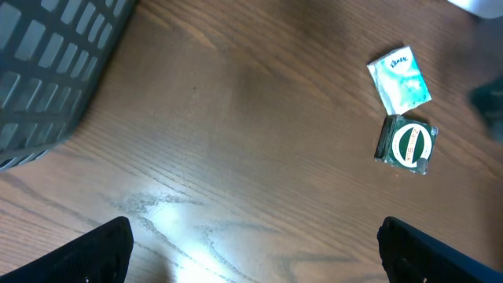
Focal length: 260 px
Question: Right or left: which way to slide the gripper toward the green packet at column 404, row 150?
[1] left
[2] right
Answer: 2

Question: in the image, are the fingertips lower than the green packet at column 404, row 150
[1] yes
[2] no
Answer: 1

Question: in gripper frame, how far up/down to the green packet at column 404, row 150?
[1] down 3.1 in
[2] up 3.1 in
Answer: 1

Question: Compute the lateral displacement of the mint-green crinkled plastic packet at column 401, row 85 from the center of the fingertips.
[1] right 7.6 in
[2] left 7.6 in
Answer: 1

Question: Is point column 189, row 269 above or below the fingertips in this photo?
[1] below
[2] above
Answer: 1

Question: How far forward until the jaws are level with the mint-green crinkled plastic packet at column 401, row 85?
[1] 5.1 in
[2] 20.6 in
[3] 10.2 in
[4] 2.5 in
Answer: 3

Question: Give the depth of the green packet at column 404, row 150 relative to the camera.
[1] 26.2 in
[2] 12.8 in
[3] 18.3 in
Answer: 2

